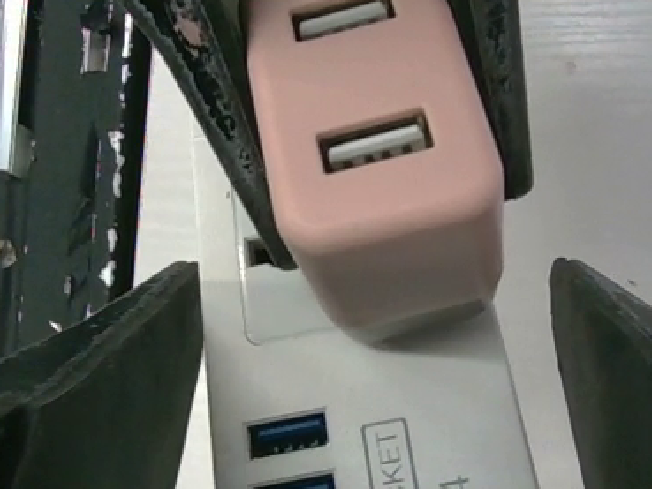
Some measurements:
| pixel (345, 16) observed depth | 9.3 centimetres |
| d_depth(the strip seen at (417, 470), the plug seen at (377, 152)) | 3.0 centimetres |
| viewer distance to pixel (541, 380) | 23.7 centimetres |
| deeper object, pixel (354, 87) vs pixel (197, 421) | Pixel (197, 421) |
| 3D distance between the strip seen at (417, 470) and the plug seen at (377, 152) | 5.4 centimetres |
